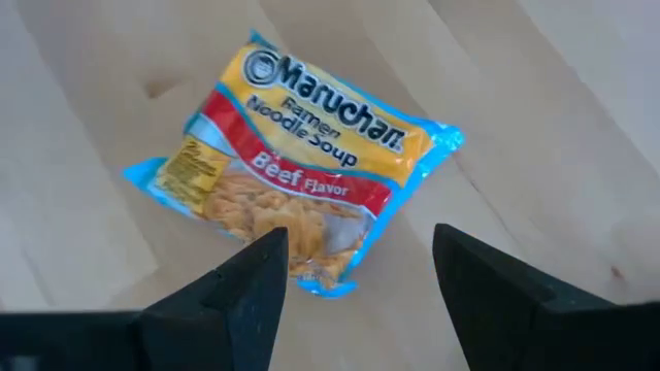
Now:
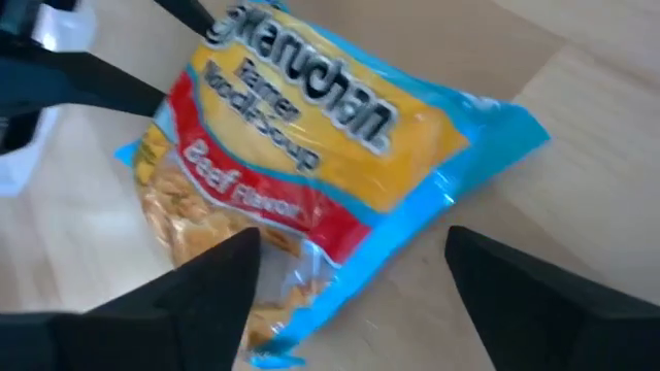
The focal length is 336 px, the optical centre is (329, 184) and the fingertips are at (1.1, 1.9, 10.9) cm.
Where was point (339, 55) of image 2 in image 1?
[362, 100]
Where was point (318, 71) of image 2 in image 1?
[349, 109]
